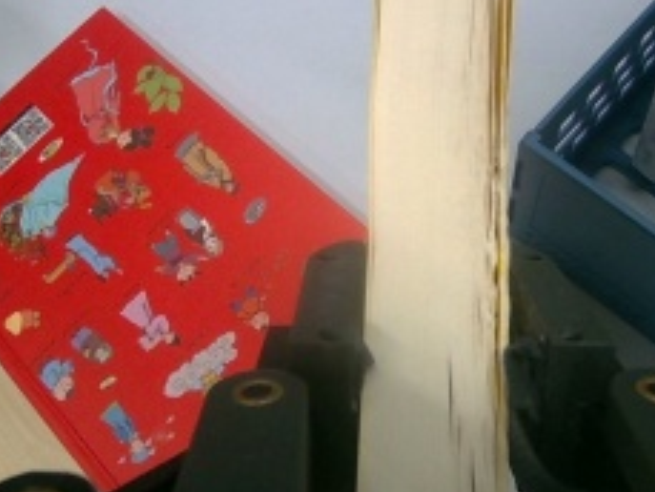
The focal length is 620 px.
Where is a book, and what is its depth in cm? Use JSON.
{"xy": [110, 224], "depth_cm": 32.7}
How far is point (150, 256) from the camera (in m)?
0.318
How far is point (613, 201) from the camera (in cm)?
20.9
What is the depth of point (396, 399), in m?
0.082
